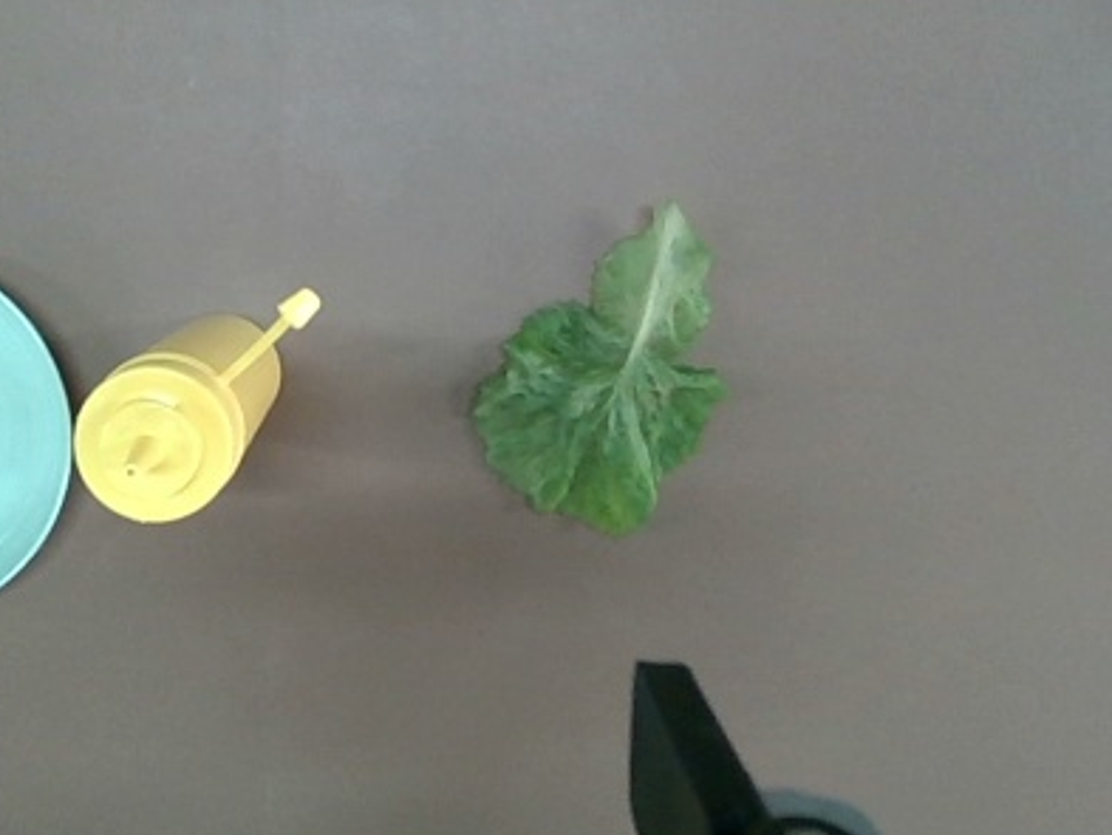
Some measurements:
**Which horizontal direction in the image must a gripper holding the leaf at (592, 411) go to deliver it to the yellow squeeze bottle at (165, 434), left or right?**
left

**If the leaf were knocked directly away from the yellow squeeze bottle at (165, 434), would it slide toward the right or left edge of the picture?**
right

